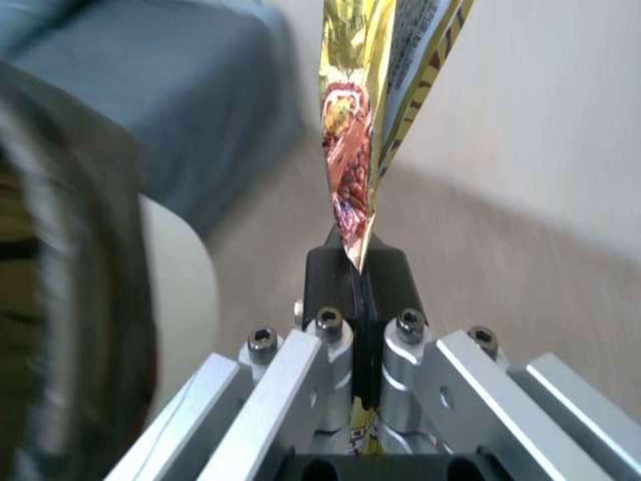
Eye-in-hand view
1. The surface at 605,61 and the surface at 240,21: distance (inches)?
27.9
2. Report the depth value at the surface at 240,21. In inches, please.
30.3
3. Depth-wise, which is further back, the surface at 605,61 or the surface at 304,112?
surface at 304,112
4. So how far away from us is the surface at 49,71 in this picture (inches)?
30.6
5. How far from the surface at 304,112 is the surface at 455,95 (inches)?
17.7
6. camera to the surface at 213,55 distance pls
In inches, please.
28.3
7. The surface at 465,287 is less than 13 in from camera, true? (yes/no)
No
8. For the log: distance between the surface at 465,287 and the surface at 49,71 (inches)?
39.8
